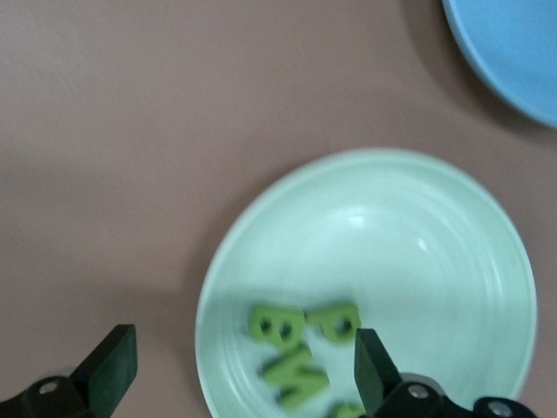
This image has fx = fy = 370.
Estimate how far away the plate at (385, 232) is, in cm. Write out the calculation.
True size ≈ 19.1 cm
Edge pixels: (197, 314), (527, 260)
Size in pixels = sqrt((527 - 197)^2 + (314 - 260)^2) = 334 px
Depth = focal length * true size / size in pixels = 370 * 19.1 / 334 = 21.2 cm
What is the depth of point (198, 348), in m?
0.189
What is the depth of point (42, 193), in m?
0.195
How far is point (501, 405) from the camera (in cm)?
9.6
